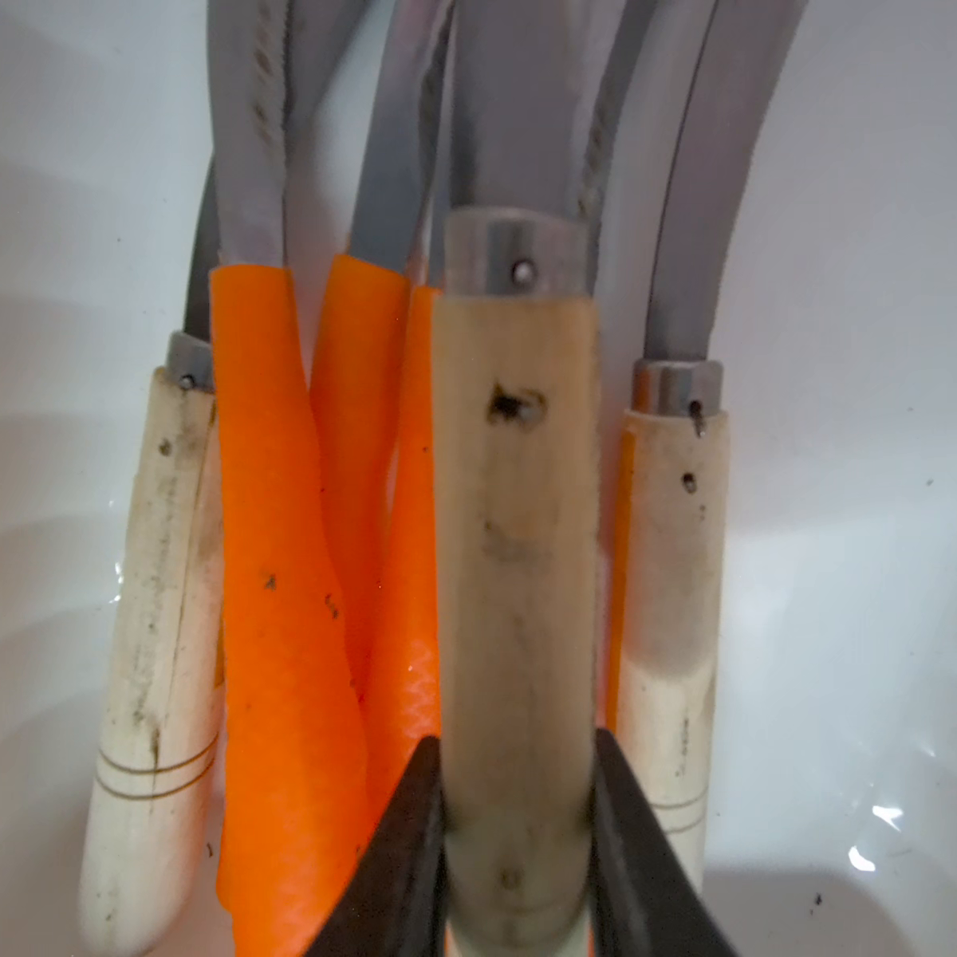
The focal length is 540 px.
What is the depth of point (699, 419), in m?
0.101
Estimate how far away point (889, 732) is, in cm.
13.5
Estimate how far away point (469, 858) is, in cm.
7.4
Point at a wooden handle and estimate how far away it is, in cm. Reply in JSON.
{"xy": [674, 483], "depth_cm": 10.0}
